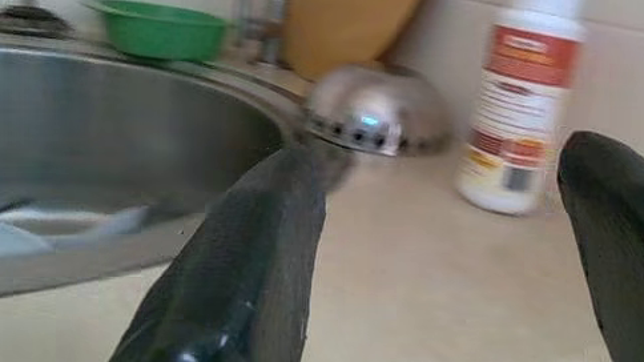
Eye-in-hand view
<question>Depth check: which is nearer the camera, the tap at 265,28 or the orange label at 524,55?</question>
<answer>the orange label</answer>
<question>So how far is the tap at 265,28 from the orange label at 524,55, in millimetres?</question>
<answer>371mm</answer>
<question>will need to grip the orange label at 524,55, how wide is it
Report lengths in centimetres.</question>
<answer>2.7cm</answer>
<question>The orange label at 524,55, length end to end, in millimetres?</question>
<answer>48mm</answer>
